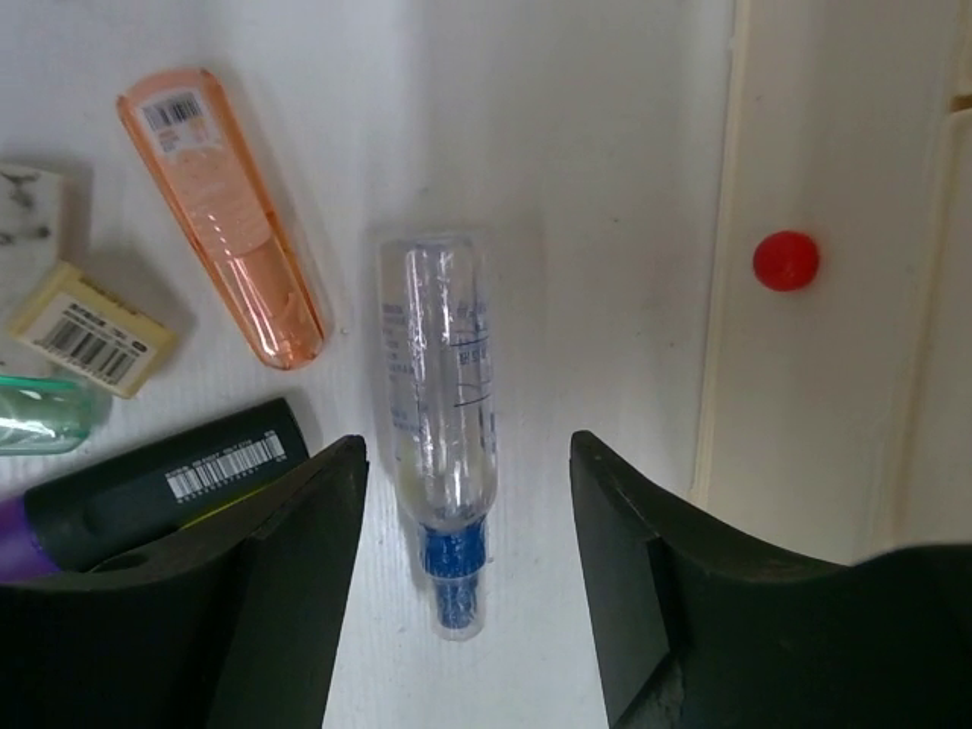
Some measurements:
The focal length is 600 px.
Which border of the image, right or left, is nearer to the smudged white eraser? left
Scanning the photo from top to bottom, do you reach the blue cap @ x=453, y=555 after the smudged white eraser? yes
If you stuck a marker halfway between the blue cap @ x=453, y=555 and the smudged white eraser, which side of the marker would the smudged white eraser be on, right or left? left
